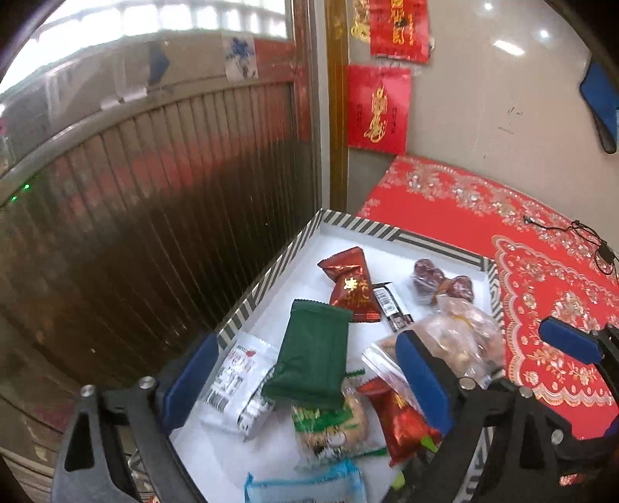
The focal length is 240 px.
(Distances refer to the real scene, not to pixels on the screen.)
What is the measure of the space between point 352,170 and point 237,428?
0.741 m

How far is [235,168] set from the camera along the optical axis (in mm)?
364

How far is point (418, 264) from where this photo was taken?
0.201 meters

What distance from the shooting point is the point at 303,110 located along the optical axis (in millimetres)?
479

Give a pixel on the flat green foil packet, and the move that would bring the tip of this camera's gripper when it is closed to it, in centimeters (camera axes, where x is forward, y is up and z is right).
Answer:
(313, 352), offset (3.0, -2.6, 0.6)

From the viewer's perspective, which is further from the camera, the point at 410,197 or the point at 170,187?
the point at 410,197

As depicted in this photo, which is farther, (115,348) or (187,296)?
(187,296)

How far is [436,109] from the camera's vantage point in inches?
18.16

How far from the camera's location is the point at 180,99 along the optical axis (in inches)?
8.38

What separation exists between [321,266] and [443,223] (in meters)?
0.237

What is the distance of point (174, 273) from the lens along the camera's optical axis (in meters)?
0.314

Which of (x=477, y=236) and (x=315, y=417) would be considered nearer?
(x=315, y=417)

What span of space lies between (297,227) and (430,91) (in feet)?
1.797

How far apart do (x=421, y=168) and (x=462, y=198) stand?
0.474ft

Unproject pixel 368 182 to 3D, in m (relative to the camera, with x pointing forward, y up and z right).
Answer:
(0.707, 0.271, 0.202)

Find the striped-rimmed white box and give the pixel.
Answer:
(271,279)

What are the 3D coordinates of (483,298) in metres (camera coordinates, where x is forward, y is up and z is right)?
(0.213, -0.037, 0.203)

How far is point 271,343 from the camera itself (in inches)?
7.86

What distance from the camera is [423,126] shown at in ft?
1.679
